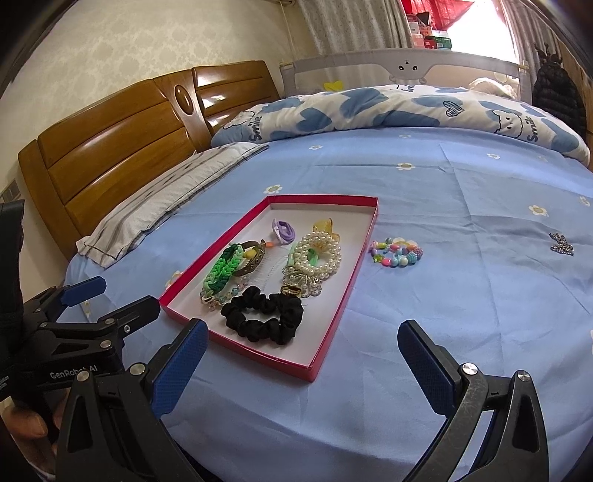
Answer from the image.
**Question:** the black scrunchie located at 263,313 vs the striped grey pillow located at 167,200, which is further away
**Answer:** The striped grey pillow

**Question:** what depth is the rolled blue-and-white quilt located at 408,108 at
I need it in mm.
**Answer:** 690 mm

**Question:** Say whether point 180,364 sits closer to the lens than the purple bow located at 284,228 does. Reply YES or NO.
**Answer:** YES

